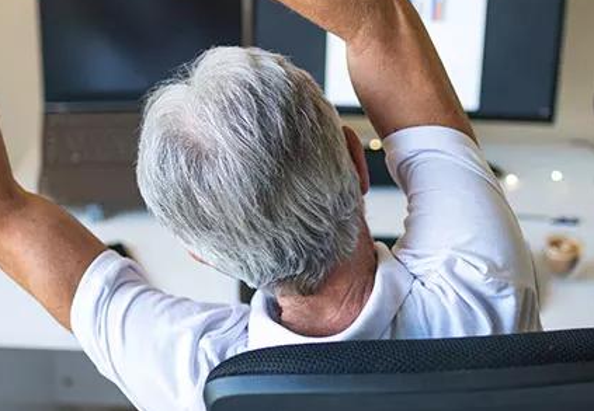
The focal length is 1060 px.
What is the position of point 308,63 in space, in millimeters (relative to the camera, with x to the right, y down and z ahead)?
(21, -264, 1971)

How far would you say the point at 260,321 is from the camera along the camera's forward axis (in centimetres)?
96

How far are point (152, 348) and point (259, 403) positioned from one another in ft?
0.83

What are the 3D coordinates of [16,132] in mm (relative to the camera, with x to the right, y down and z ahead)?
(-578, -151, 2207)

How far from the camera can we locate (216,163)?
844 millimetres

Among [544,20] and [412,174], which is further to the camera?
[544,20]

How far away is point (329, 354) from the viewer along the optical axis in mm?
729

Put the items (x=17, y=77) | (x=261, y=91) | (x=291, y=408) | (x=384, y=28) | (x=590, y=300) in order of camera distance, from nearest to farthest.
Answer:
(x=291, y=408), (x=261, y=91), (x=384, y=28), (x=590, y=300), (x=17, y=77)

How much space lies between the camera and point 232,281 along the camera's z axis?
1720 mm

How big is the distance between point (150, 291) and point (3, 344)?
0.68 m

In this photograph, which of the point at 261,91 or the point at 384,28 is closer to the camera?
the point at 261,91

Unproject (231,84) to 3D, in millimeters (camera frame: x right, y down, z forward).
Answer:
(-53, -98, 862)

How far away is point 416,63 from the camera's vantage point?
102 centimetres

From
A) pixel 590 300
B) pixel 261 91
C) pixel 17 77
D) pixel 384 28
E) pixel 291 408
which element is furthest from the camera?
pixel 17 77

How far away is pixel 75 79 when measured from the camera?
1.97 metres

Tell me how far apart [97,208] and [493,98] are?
756mm

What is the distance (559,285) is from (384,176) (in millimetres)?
400

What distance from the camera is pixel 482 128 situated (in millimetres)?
2183

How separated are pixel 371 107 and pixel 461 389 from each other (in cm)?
40

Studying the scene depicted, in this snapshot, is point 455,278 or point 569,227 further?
point 569,227

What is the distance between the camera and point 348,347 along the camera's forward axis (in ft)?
2.42

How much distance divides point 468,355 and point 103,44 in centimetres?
138

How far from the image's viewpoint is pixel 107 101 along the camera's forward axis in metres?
1.99
